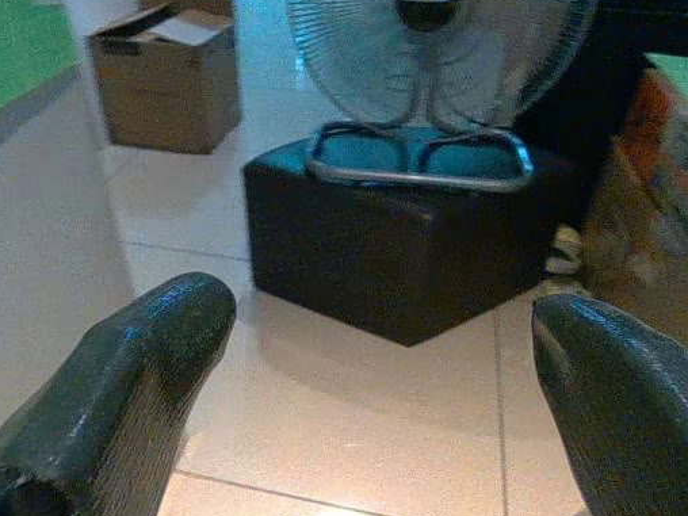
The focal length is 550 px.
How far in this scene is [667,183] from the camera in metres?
0.87

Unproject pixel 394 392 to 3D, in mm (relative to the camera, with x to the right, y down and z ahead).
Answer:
(86, 232, 952)

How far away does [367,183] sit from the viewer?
3.006 feet

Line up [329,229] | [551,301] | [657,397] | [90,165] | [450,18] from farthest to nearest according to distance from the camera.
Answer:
1. [329,229]
2. [450,18]
3. [90,165]
4. [551,301]
5. [657,397]

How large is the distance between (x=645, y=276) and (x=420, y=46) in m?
0.50

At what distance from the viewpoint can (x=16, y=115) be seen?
0.46 m

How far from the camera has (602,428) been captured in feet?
0.26

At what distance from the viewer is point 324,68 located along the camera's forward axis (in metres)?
0.89

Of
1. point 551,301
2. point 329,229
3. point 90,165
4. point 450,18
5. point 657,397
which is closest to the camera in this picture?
point 657,397

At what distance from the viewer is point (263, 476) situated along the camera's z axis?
2.724 ft

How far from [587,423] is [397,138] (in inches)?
38.56

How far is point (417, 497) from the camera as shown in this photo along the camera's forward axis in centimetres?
81.9

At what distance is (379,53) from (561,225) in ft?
1.90

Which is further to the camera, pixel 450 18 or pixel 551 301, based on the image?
pixel 450 18

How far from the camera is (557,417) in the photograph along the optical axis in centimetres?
9.5

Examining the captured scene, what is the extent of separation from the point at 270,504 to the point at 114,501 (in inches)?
32.01

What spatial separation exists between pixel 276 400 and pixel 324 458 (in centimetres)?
13.2

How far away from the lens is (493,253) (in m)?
1.00

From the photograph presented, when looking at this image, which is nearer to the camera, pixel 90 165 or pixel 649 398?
pixel 649 398

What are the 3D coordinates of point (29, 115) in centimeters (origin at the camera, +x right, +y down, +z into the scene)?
(-27.7, -12.5, 47.3)

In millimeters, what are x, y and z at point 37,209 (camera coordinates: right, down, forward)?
(-287, -45, 503)

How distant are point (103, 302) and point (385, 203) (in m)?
0.45
